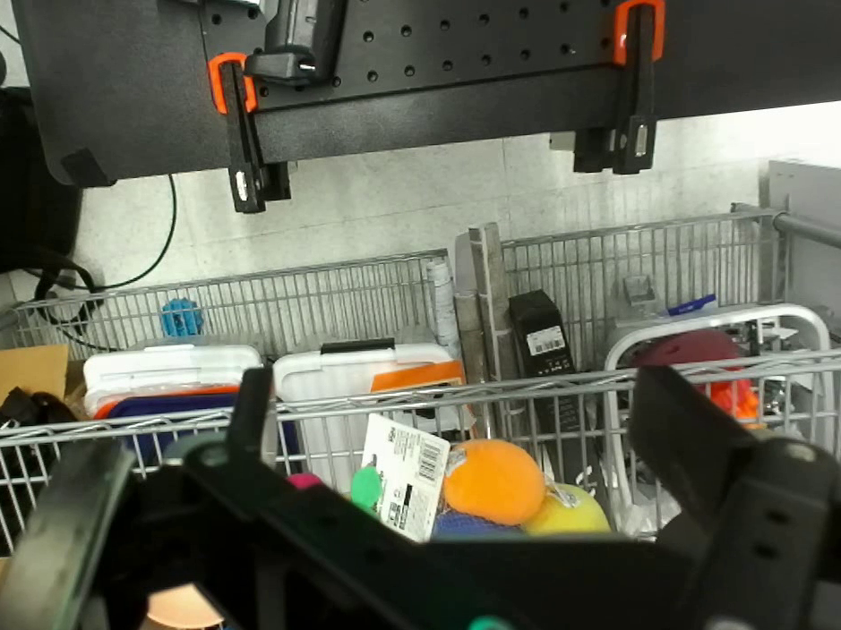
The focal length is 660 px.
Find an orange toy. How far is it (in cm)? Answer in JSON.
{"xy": [493, 481], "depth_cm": 52.9}
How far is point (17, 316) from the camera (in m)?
1.30
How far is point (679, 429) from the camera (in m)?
0.14
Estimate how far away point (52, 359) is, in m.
1.08
